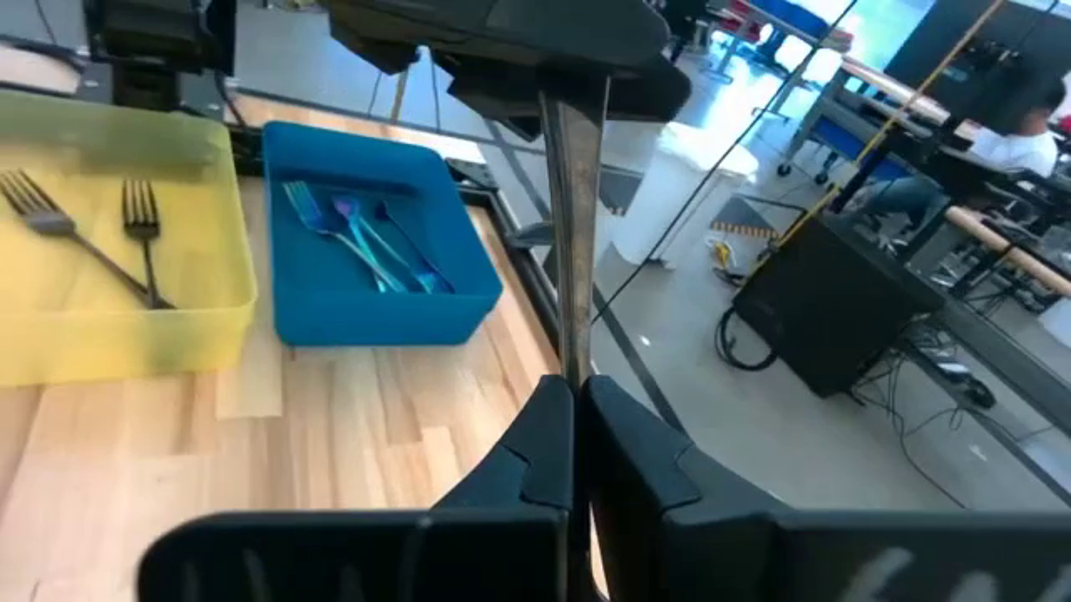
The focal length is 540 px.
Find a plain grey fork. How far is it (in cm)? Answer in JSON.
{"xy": [569, 234], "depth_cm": 10.6}
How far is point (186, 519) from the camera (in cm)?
30.9
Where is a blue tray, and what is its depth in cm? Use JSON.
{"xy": [384, 318], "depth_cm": 43.4}
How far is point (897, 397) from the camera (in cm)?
249.9
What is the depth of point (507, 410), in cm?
46.4
